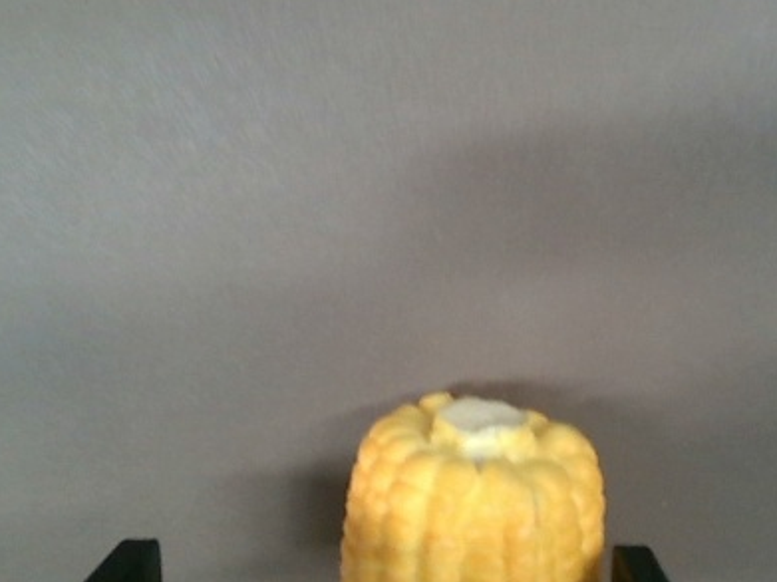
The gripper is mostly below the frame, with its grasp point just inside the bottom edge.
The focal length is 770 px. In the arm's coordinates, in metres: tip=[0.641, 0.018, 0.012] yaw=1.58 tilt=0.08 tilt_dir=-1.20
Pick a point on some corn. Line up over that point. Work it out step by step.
Corn: at (471, 537)
Spot straight below the gripper: (393, 562)
Offset right in the picture ≈ 0.018 m
Offset up in the picture ≈ 0.020 m
Picture right, in the arm's axes = (cos(yaw), sin(yaw)) = (cos(1.58), sin(1.58)) = (-0.009, 1.000)
Picture up, in the arm's axes = (-sin(yaw), cos(yaw)) = (-1.000, -0.009)
Move = offset right · picture right + offset up · picture up = 0.018 · (-0.009, 1.000) + 0.020 · (-1.000, -0.009) = (-0.020, 0.018) m
Goal = tip + move = (0.641, 0.018) + (-0.020, 0.018) = (0.621, 0.036) m
Distance to move = √((-0.020)² + 0.018²) = 0.027 m
Already lined up (within 0.02 m)? 0.027 ≥ 0.02, so no
